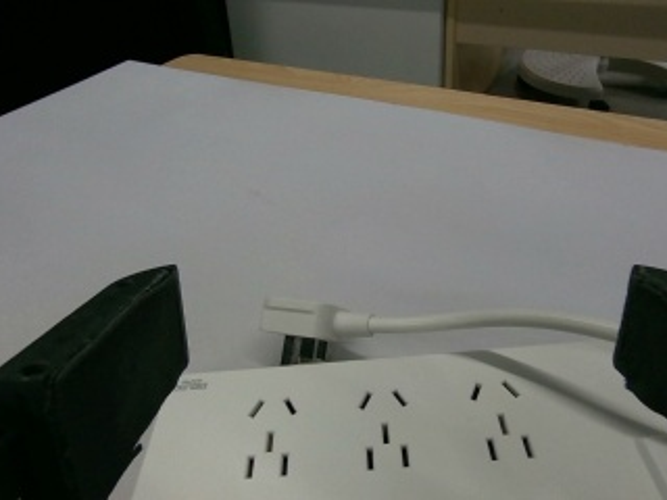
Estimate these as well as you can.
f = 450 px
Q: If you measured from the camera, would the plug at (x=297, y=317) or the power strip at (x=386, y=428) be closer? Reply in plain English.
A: The power strip is nearer.
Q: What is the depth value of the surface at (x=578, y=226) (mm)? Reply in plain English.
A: Approximately 273 millimeters.
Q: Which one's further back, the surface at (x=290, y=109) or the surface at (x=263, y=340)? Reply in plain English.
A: Probably the surface at (x=290, y=109).
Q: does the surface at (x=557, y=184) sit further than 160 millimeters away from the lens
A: Yes.
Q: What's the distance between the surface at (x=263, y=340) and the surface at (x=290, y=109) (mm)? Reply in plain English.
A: 282 millimeters
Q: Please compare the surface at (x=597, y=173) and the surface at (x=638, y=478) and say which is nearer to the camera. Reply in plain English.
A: I'd say the surface at (x=638, y=478).
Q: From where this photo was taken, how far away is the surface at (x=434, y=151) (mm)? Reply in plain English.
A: The surface at (x=434, y=151) sits about 360 millimeters away.
